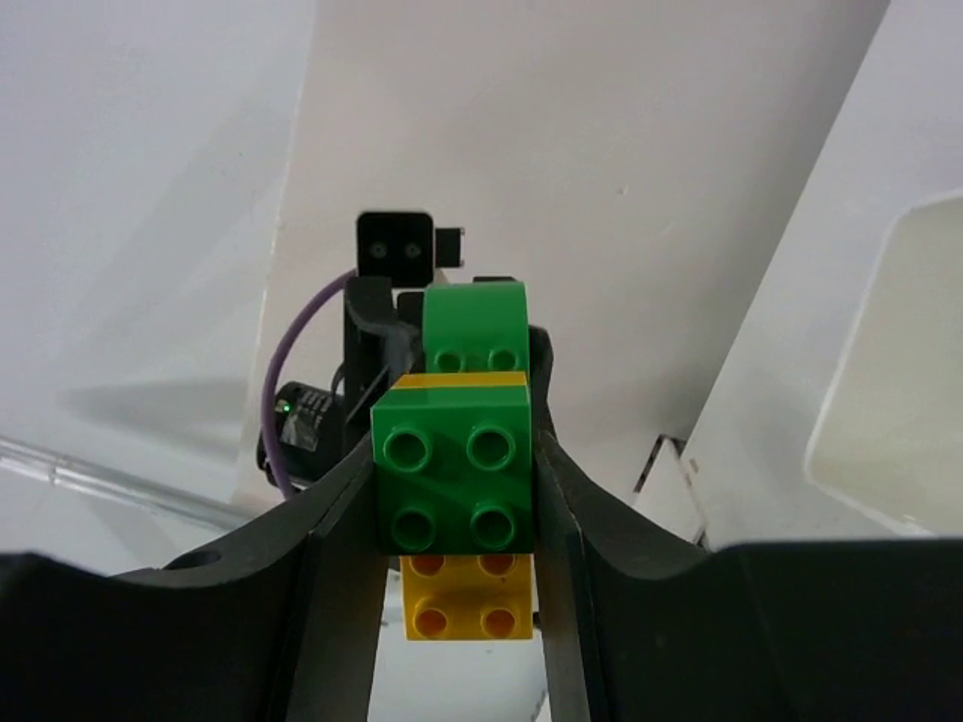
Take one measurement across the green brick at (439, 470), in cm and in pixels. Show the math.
Physical size ≈ 3.0 cm
Edges: (377, 473), (529, 468)
Size in pixels = sqrt((529 - 377)^2 + (473 - 468)^2) = 152 px
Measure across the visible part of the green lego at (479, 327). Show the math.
Physical size ≈ 3.0 cm
Edges: (423, 327), (527, 327)
Size in pixels = 527 - 423 = 104 px
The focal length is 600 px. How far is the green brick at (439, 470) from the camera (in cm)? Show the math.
Depth = focal length * physical size / size in pixels = 600 * 3.0 / 152 = 11.8 cm
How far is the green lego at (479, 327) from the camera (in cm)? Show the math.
Depth = focal length * physical size / size in pixels = 600 * 3.0 / 104 = 17.3 cm
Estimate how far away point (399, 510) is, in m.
0.117
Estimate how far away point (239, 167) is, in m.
0.738
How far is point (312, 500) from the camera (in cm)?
9.8
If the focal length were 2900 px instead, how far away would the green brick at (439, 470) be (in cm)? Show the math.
Depth = focal length * physical size / size in pixels = 2900 * 3.0 / 152 = 57.2 cm
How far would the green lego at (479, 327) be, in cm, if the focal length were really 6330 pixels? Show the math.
Depth = focal length * physical size / size in pixels = 6330 * 3.0 / 104 = 182.6 cm
